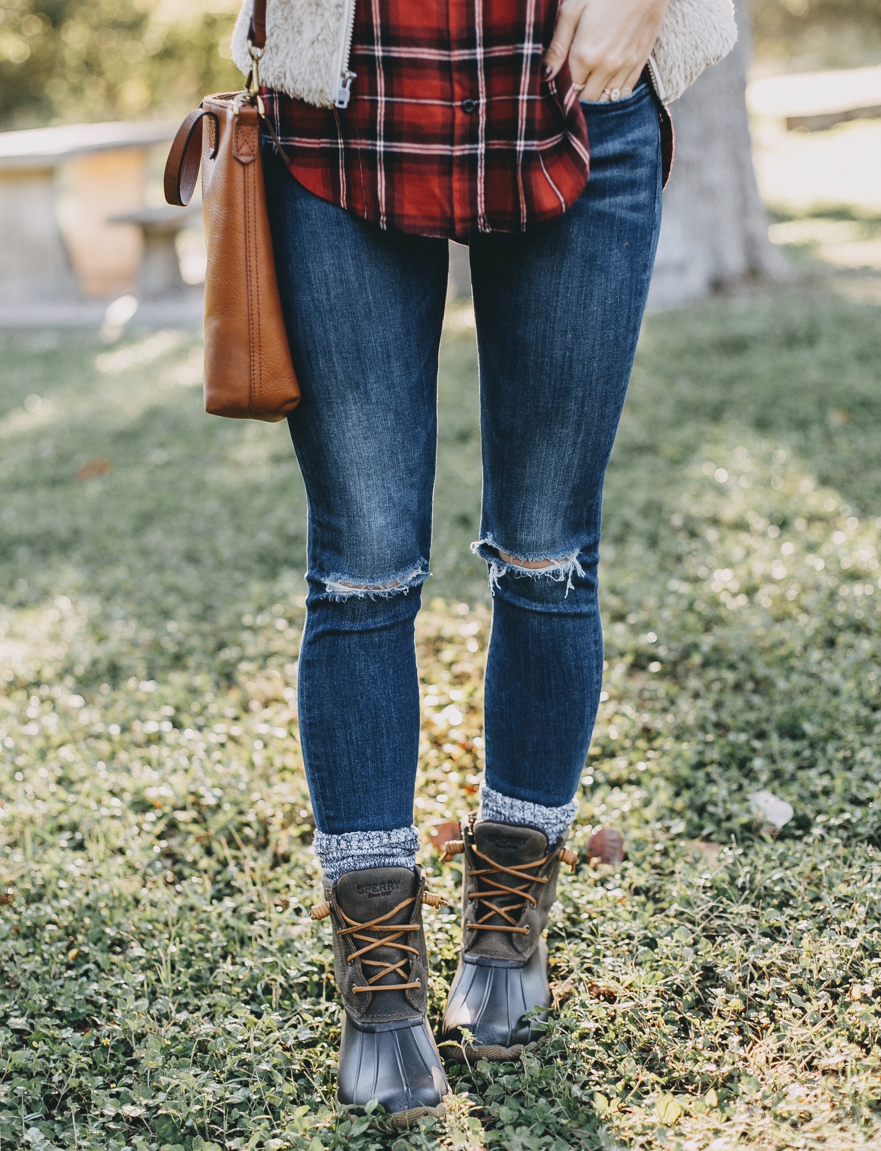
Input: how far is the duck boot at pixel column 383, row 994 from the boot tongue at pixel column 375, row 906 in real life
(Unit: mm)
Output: 89 millimeters.
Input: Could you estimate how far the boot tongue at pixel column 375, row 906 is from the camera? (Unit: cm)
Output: 167.6 centimeters.
